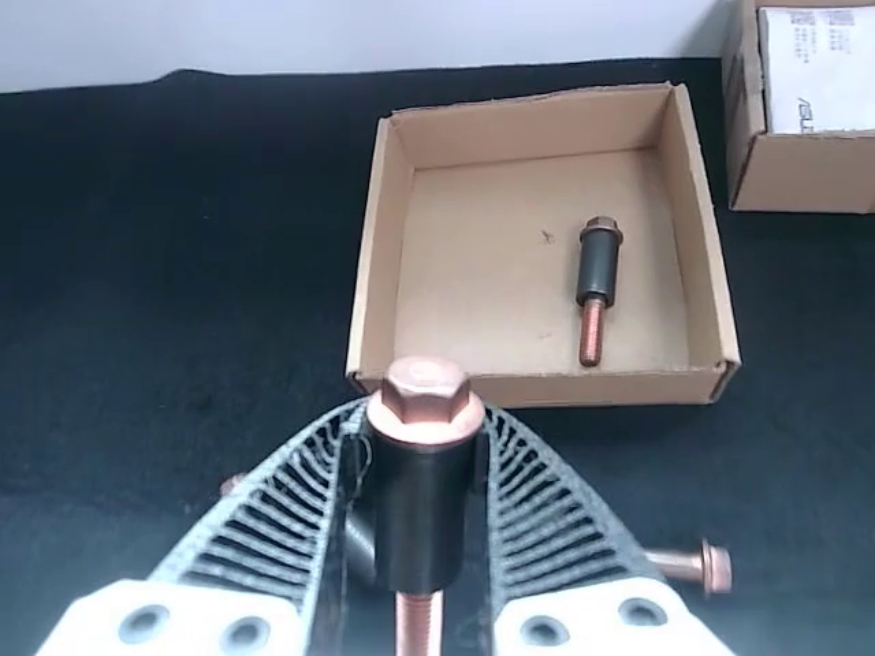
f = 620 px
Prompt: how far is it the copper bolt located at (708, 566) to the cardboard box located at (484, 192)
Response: Somewhere around 8.5in.

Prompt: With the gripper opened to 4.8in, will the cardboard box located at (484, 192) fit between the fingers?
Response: No

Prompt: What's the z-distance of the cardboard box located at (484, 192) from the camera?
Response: I'd estimate 13.9in.

